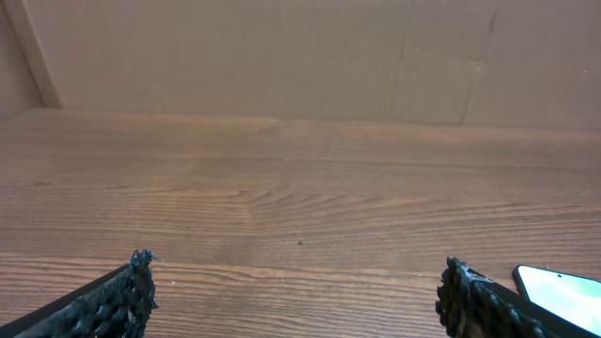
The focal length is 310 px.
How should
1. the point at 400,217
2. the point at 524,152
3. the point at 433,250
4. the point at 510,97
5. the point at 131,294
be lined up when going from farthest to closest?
the point at 510,97
the point at 524,152
the point at 400,217
the point at 433,250
the point at 131,294

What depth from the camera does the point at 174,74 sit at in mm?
588

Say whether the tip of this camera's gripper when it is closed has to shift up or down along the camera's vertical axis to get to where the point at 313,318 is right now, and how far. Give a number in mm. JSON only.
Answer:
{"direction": "down", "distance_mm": 91}

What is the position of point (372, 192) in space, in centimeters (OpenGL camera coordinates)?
(9.5, -3.1, -40.8)

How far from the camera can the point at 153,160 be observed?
0.464 metres

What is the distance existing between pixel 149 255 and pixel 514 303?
30.8cm

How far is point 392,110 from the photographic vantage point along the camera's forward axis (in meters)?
0.607

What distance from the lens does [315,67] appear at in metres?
0.571

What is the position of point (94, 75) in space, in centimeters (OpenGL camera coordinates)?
(-40.7, 18.5, -59.4)

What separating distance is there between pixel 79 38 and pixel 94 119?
15.0cm

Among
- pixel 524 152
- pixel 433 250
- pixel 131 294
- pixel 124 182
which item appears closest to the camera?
pixel 131 294

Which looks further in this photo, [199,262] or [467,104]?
[467,104]

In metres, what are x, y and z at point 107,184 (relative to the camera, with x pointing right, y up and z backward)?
(-0.261, -0.020, -0.408)

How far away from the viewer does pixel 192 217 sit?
357 millimetres

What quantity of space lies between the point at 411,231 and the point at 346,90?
1.092 ft

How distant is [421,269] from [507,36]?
0.476 meters

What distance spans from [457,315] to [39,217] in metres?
0.435

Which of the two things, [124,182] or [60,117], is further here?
[60,117]

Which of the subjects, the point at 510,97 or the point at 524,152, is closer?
the point at 524,152

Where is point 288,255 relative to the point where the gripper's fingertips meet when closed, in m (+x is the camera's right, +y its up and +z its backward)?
(-0.012, -0.054, -0.216)

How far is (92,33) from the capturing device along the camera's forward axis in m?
0.556

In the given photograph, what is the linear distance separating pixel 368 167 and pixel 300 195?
0.126 metres

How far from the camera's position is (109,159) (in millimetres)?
463

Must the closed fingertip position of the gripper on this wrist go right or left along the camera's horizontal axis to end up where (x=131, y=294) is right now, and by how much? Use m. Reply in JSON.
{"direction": "left", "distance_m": 0.047}

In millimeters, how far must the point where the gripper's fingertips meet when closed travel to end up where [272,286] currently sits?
200

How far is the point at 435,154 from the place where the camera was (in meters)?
0.504

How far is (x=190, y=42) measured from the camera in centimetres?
55.7
